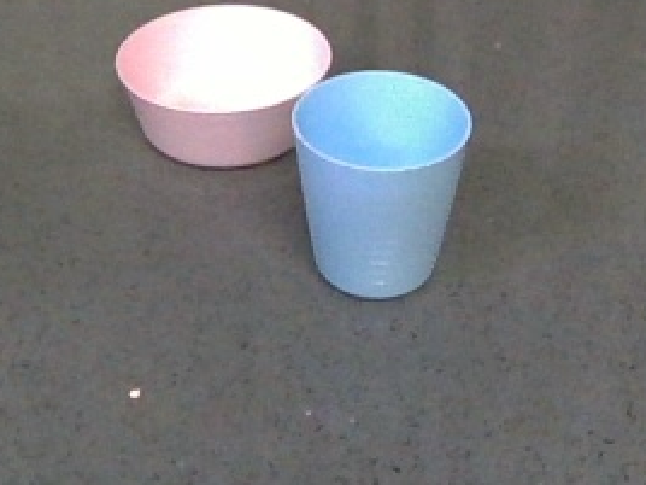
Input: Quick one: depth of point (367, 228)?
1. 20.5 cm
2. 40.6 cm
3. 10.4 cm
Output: 2. 40.6 cm
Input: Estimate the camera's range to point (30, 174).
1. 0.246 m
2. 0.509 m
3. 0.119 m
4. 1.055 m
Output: 2. 0.509 m
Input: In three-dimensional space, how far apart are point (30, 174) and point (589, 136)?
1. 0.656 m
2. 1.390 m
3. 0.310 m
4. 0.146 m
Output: 3. 0.310 m
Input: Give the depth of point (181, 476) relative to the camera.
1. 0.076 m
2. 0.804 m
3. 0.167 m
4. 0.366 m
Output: 4. 0.366 m
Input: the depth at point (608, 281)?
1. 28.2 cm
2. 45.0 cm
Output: 2. 45.0 cm
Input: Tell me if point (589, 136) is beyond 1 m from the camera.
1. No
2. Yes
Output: 1. No
